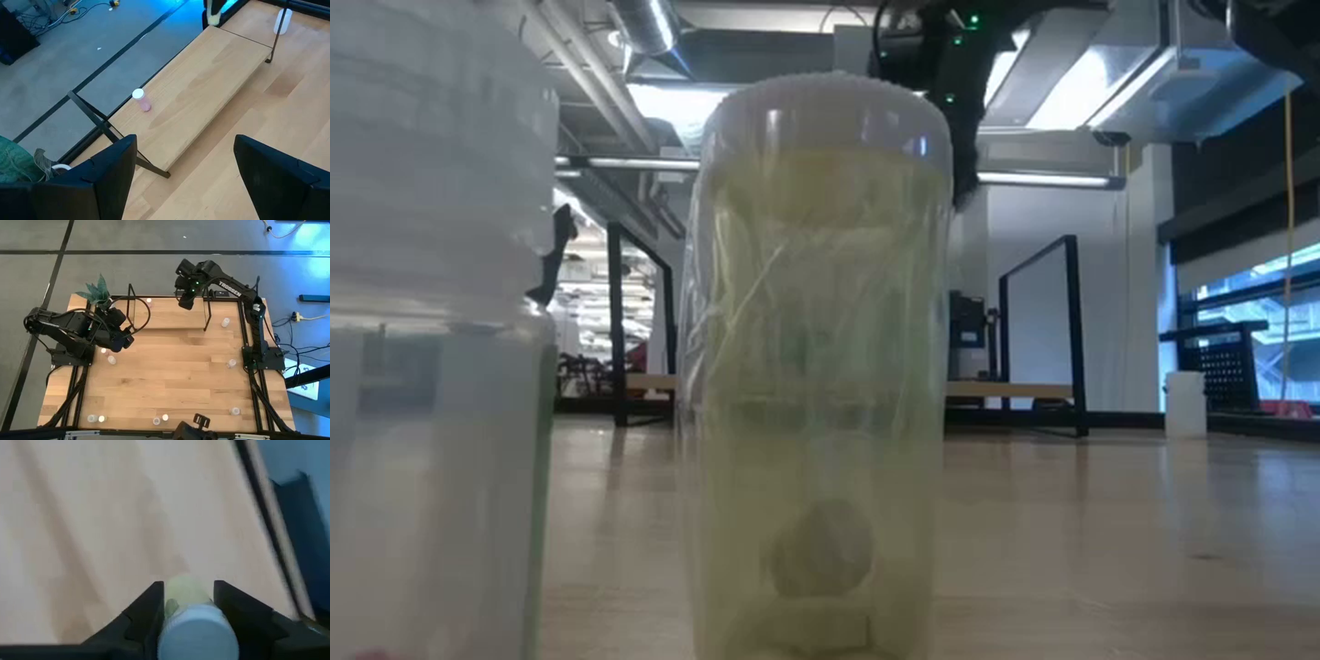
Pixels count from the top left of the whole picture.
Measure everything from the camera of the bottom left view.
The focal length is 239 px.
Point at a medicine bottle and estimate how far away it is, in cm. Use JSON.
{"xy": [197, 635], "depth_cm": 7.4}
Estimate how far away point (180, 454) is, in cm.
25.2
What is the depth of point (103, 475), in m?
0.252
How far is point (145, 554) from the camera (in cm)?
26.0
